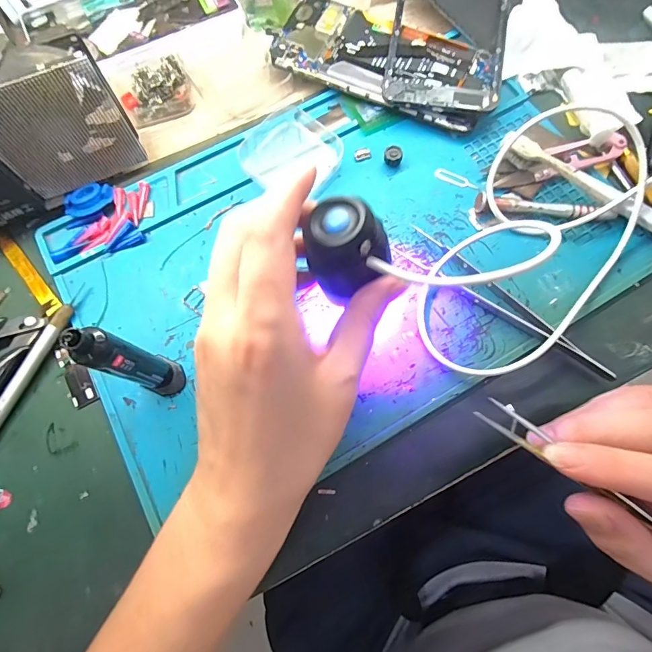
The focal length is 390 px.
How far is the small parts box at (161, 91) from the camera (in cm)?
31.0
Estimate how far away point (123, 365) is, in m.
0.20
